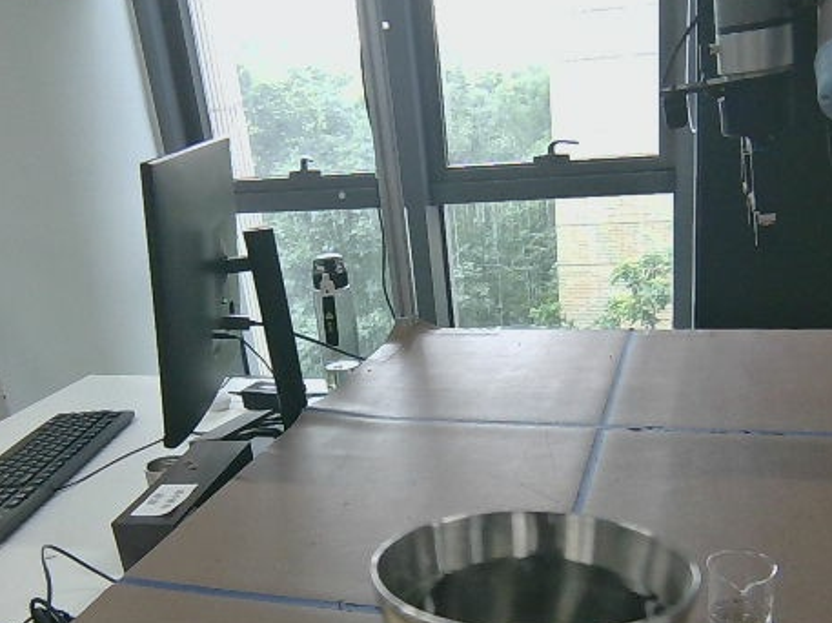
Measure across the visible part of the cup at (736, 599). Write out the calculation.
Physical size ≈ 4.8 cm
Opposite edges: (707, 599), (772, 599)
Size in pixels = 772 - 707 = 65 px
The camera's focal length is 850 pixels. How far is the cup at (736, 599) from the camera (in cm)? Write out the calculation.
Distance = focal length · physical size / size in pixels = 850 · 4.8 / 65 = 62.8 cm
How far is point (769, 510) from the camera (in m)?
0.810
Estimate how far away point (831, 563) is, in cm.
72.1
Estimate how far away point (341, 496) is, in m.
0.907
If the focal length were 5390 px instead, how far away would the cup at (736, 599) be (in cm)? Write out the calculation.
Distance = focal length · physical size / size in pixels = 5390 · 4.8 / 65 = 398.0 cm
